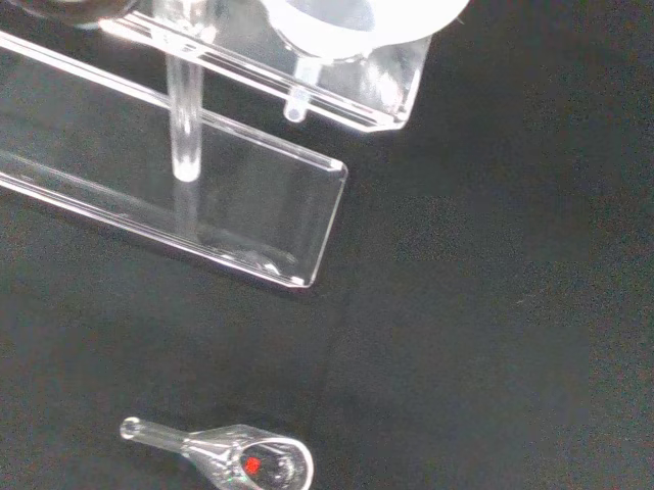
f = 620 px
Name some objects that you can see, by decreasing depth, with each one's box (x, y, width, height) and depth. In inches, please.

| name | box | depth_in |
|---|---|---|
| clear acrylic rack | [0, 32, 347, 256] | 15.8 |
| clear glass flask | [121, 418, 193, 72] | 13.8 |
| clear acrylic rack | [101, 0, 329, 132] | 9.5 |

